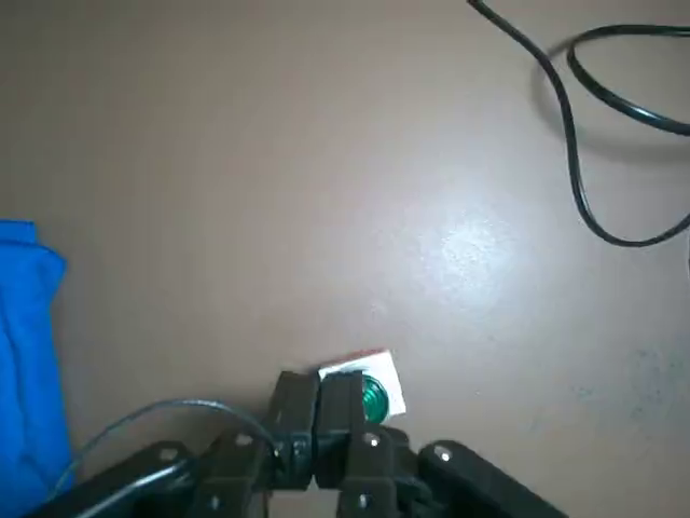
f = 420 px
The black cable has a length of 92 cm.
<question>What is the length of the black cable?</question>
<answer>92 cm</answer>
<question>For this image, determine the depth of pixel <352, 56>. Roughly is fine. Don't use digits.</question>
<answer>Two hundred fifty-nine millimetres.</answer>
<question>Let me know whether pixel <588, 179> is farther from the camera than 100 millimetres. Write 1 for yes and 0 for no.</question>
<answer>1</answer>
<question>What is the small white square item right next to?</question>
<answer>The black gripper</answer>
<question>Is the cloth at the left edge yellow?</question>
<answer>No, it's blue.</answer>
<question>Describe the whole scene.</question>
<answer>A black gripper reaches in from the bottom of the view over a plain beige-grey surface, with a small white item that has a shiny green round part at its fingers. A piece of blue cloth lies at the left edge. A black cable curves across the upper right, and light reflects off the surface.</answer>
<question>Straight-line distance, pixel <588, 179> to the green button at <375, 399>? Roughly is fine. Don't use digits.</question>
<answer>One hundred eighty-seven millimetres.</answer>
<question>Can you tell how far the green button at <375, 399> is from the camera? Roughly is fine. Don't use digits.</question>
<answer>One hundred seventy-five millimetres.</answer>
